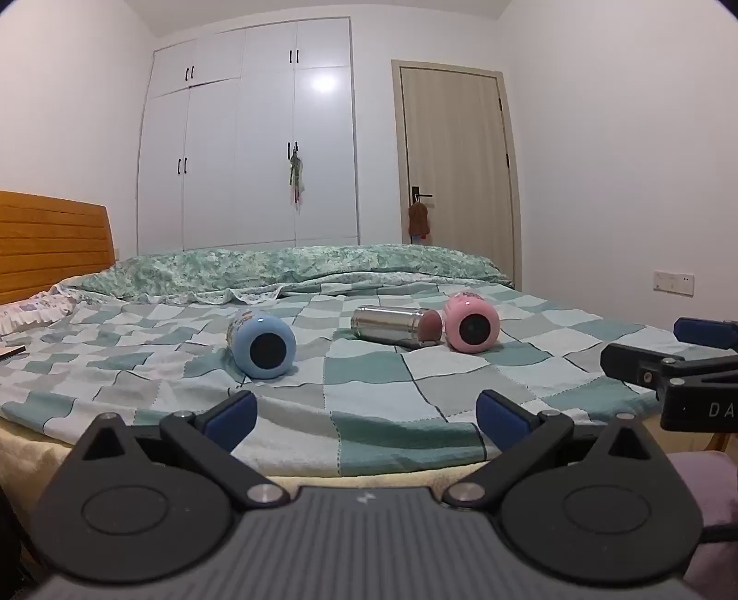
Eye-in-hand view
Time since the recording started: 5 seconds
Measure the straight-line distance from the blue cup seen at 262,344 to the pink cup seen at 472,324. Measure in millimeters. It comes to 279 mm.
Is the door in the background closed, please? Yes, it's closed.
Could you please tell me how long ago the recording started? 5 seconds ago.
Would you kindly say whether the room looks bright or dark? The room looks bright and evenly lit.
So how far away from us is the pink cup seen at 472,324 in this picture in millimeters? Estimated at 463 mm.
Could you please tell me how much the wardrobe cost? I'm sorry, but the wardrobe's price can't be told from the photo.
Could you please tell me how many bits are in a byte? Eight bits.
